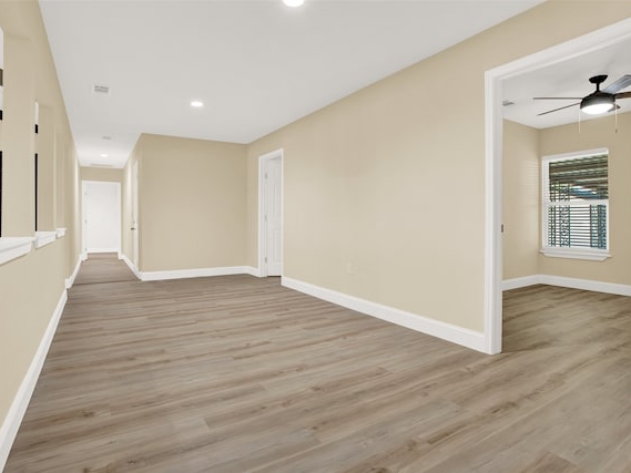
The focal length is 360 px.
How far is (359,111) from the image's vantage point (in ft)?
13.8

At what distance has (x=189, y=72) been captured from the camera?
3647mm

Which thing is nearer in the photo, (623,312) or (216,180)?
(623,312)

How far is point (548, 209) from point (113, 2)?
6678 mm

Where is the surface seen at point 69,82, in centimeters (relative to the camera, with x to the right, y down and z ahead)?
(-276, -173, 391)

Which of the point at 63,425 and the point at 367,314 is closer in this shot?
the point at 63,425

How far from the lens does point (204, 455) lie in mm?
1578

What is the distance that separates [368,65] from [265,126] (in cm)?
264

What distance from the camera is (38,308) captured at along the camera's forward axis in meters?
2.43

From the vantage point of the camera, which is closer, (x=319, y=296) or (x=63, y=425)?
(x=63, y=425)

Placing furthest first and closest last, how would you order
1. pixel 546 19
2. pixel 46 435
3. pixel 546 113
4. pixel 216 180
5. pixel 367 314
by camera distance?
pixel 216 180 > pixel 546 113 > pixel 367 314 > pixel 546 19 > pixel 46 435

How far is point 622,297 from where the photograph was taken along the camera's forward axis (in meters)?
5.15

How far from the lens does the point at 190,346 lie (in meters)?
2.99

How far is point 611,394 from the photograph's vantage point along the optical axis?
7.32 ft

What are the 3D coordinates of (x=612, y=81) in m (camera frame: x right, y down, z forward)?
(3.29, -1.72, 4.05)

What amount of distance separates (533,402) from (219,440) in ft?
5.86

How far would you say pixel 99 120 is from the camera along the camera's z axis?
5.37 m

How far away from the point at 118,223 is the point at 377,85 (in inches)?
406

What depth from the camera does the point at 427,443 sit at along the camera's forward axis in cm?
170

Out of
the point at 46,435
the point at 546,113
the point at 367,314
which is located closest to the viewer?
the point at 46,435

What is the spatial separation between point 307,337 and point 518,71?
107 inches

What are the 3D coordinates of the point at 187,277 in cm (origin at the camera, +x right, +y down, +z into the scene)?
(-237, 76, 654)

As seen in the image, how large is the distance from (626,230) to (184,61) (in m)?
6.24
